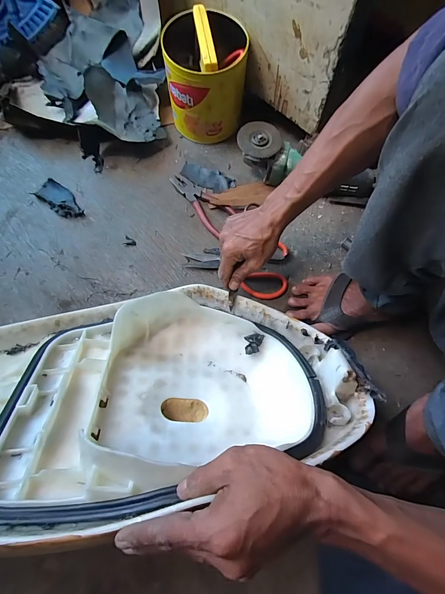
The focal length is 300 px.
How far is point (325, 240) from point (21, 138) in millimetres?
667

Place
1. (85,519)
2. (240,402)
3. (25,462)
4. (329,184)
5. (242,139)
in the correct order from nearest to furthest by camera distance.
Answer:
(85,519) < (25,462) < (329,184) < (240,402) < (242,139)

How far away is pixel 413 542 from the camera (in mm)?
212

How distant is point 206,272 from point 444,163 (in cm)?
41.0

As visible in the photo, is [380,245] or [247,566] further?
[380,245]

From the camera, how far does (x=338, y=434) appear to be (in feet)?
1.17

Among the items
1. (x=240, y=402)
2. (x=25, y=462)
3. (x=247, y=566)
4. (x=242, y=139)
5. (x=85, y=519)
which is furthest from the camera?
(x=242, y=139)

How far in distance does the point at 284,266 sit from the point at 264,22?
0.40 metres

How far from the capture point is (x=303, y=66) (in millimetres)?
493

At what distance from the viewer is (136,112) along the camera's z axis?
2.037 ft

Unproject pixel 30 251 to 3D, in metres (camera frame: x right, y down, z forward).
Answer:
(-0.369, -0.087, 0.577)

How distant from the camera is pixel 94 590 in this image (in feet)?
1.44

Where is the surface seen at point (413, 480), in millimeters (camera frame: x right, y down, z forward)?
(288, 277, 453)

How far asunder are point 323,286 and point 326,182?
192 mm

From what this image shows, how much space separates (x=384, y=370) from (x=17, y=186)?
784 mm

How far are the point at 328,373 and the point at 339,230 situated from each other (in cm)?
30.5

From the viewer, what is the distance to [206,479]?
0.25m

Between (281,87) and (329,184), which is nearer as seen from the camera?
(329,184)

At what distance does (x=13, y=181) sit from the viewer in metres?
0.61

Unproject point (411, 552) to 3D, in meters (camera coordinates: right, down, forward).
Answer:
(0.132, 0.179, 0.210)

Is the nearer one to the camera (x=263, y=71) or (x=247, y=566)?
(x=247, y=566)

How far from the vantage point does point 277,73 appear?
536mm

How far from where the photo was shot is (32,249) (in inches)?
22.73
